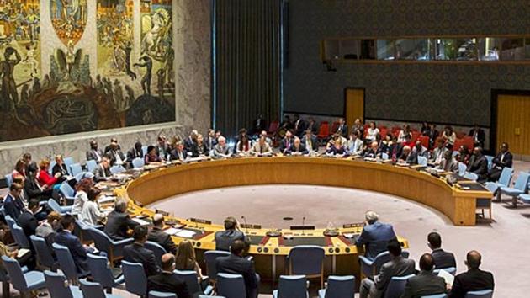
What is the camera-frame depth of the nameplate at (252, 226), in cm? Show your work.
Edge pixels: (239, 225), (261, 226)
Actual size parallel to the image plane: about 32.5 cm
Apparent size = sqrt((261 - 239)^2 + (226 - 225)^2) = 22 px
Focal length: about 680 px
Depth = focal length * actual size / apparent size = 680 * 32.5 / 22 = 1004.5 cm
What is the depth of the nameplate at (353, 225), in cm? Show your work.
Edge pixels: (342, 226), (365, 224)
Actual size parallel to the image plane: about 34.5 cm
Apparent size = sqrt((365 - 342)^2 + (226 - 224)^2) = 23 px
Depth = focal length * actual size / apparent size = 680 * 34.5 / 23 = 1020.0 cm
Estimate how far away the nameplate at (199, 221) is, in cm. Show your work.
Edge pixels: (189, 219), (212, 222)
Actual size parallel to the image plane: about 35.4 cm
Apparent size = sqrt((212 - 189)^2 + (222 - 219)^2) = 23 px
Depth = focal length * actual size / apparent size = 680 * 35.4 / 23 = 1046.6 cm
